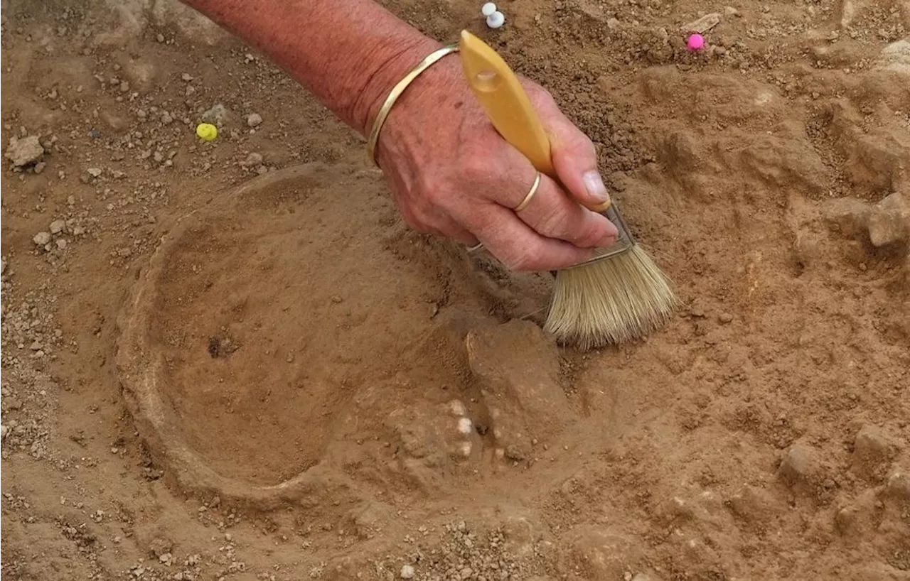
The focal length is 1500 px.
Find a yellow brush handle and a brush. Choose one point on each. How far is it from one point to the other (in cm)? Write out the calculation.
Yellow brush handle: at (504, 101), depth ~ 68.7 cm
Brush: at (601, 278), depth ~ 79.9 cm
Difference in the image plane ~ 9.8 cm
Depth difference = 79.9 - 68.7 = 11.2 cm
Total distance = sqrt(difference in the image plane**2 + depth difference**2) = sqrt(9.8**2 + 11.2**2) = 14.9 cm
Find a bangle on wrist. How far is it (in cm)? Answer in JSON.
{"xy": [399, 93], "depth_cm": 75.3}
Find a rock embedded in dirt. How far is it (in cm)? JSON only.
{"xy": [520, 383], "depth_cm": 76.0}
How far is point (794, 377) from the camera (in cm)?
73.1
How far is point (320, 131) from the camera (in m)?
0.917
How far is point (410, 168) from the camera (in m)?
0.758
